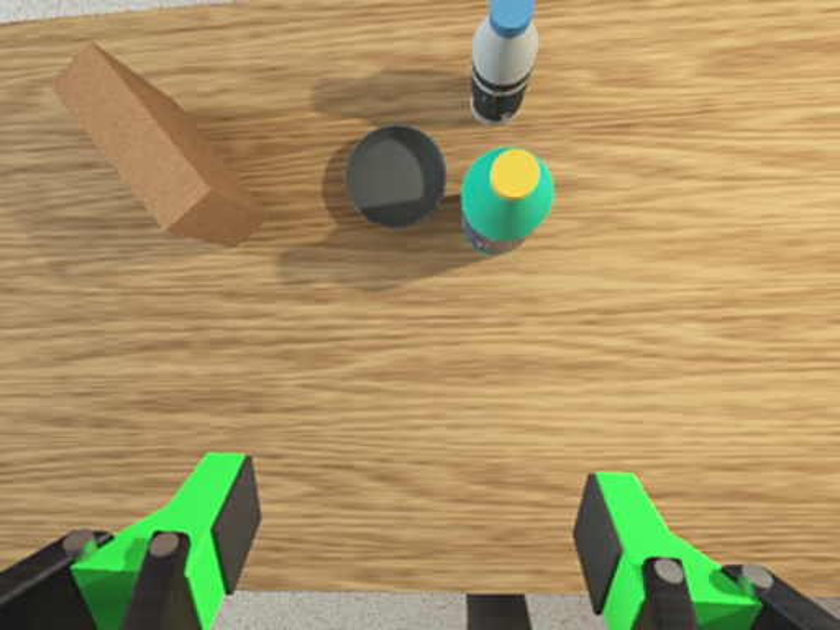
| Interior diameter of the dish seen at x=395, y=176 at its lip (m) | 0.096 |
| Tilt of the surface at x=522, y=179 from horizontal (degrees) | 0 |
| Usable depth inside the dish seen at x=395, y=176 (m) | 0.026 |
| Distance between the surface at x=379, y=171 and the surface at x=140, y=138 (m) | 0.212 |
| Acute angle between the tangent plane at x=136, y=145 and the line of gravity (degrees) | 90 |
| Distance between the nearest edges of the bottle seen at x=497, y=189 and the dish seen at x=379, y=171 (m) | 0.022 |
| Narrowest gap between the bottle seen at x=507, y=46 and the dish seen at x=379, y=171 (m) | 0.051 |
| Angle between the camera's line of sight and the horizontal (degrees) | 85 |
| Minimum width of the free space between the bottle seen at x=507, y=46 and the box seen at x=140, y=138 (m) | 0.231 |
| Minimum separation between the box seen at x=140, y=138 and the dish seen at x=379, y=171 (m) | 0.088 |
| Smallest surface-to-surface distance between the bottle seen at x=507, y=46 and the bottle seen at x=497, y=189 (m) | 0.060 |
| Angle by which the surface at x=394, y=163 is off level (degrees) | 0 |
